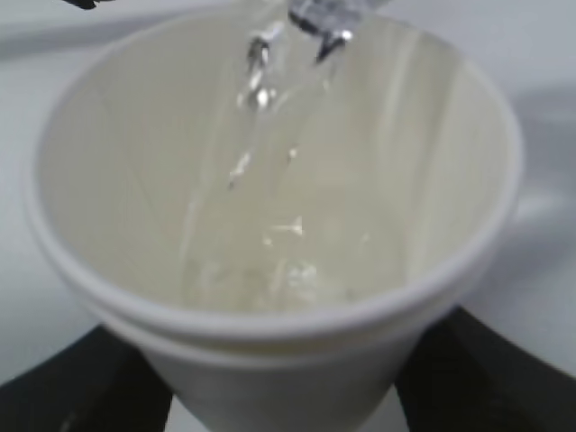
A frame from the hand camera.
**Question:** For this image, determine the depth of point <259, 303>. A rough figure will do.
**Answer:** Roughly 0.14m.

**Question:** Give an estimate of the distance between point <180, 413> and point <562, 214>. A rough figure will do.
**Answer:** About 0.17m apart.

**Question:** Find the depth of point <530, 137>. A rough figure will do.
**Answer:** I'd say 0.24m.

**Question:** distance from camera to point <553, 32>? A rough figure will do.
**Answer:** It's about 0.34m away.

**Question:** how far away is point <180, 413> from the camera in this shot
A rough figure will do.
**Answer:** Point <180, 413> sits about 0.14m away.

